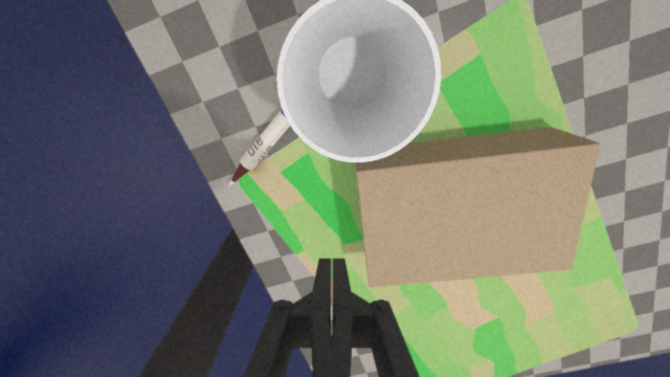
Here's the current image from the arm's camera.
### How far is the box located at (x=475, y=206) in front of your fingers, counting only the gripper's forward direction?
9.2 centimeters

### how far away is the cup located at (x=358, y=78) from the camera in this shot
26.4 centimeters

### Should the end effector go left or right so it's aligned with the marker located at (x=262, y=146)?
Left

